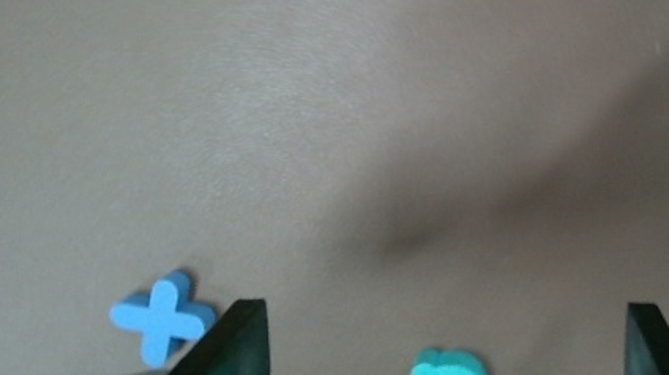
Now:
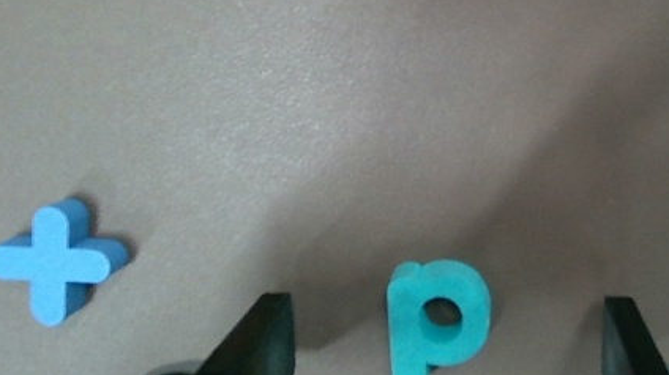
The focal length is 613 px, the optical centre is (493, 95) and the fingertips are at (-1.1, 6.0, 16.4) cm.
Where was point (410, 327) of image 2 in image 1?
out of view
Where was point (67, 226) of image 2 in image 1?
[176, 296]
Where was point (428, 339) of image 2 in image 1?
out of view
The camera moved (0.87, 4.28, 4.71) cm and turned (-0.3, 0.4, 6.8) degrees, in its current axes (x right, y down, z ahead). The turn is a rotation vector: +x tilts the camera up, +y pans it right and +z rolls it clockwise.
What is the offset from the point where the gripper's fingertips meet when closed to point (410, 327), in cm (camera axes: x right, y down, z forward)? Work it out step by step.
In image 1: out of view, so can't triangulate
Estimated depth ~ 14.4 cm
Right of the camera = (x - centre x) * depth / focal length = (410 - 493) * 14.4 / 613 = -1.9 cm
Down from the camera = (y - centre y) * depth / focal length = (327 - 95) * 14.4 / 613 = 5.4 cm
From the fingertips = (right, down, depth) - fingertips = (-1.9, 5.4, 14.4) - (-1.1, 6.0, 16.4) = (-0.8, -0.6, -2.0) cm
Would the fingertips close on that exact spot? yes
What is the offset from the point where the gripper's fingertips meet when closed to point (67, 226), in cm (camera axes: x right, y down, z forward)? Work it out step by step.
In image 1: (176, 296)
Lens distortion: small
Without the rotation = (176, 296) rotated by (0.3, -0.4, -6.8) degrees = (197, 330)
Shift in x = 197 - 67 = 130 px
Pixels from centre = 197 - 493 = -296 px
Depth = (focal length * move right - pixels from centre * move ahead) / shift = (613 * 0.87 - (-296) * 4.71) / 130 = (533.31 - (-1394.16)) / 130 = 1927.47 / 130 = 14.8 cm
Right of the camera = (x - centre x) * depth / focal length = (67 - 493) * 14.8 / 613 = -10.3 cm
Down from the camera = (y - centre y) * depth / focal length = (226 - 95) * 14.8 / 613 = 3.2 cm
From the fingertips = (right, down, depth) - fingertips = (-10.3, 3.2, 14.8) - (-1.1, 6.0, 16.4) = (-9.2, -2.8, -1.6) cm
Would the fingertips close on that exact spot? no
